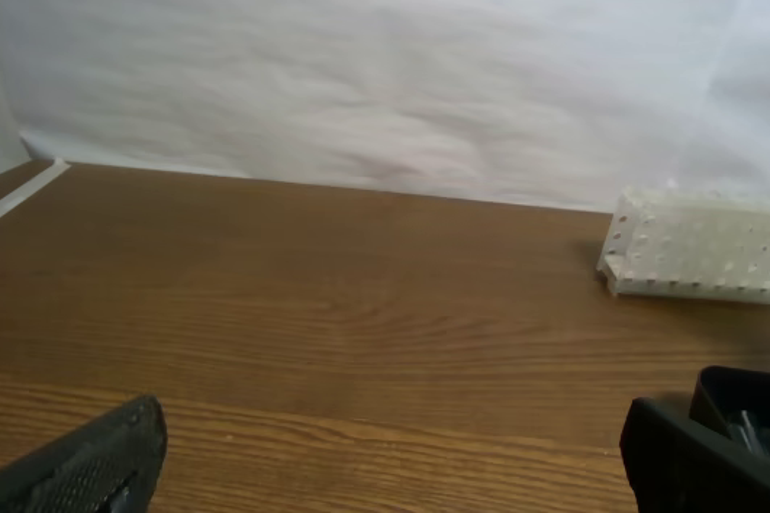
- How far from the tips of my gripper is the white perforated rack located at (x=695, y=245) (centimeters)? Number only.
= 44.6
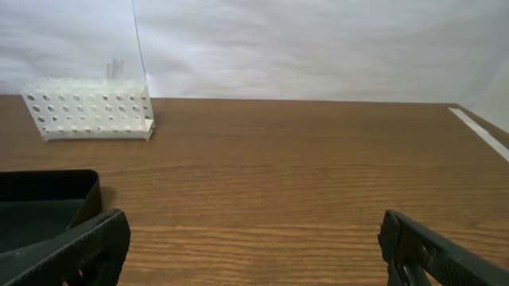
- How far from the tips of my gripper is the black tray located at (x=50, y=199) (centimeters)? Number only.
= 34.9
